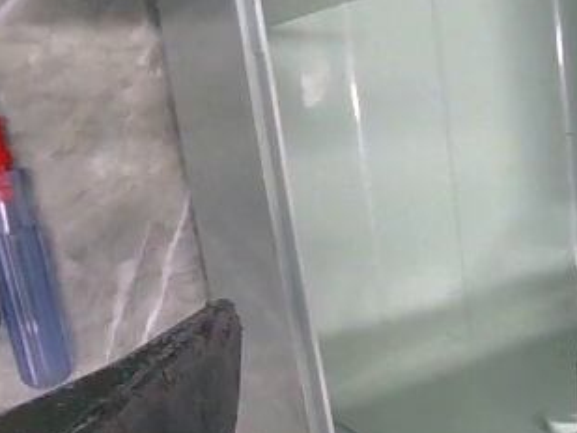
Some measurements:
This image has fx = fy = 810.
**The blue-handled screwdriver at (19, 305) is how far from the camera, in inches?**
10.5

**Next: depth of the point at (355, 267) minus depth of the point at (159, 381). I need it in inches.**
8.5

**depth of the point at (247, 267)
I need it in inches.**
9.0

**The point at (211, 363) — depth, in inches?**
5.1

**How much distance lies between the blue-handled screwdriver at (19, 305) and the point at (372, 69), point to point, in inches?**
6.0

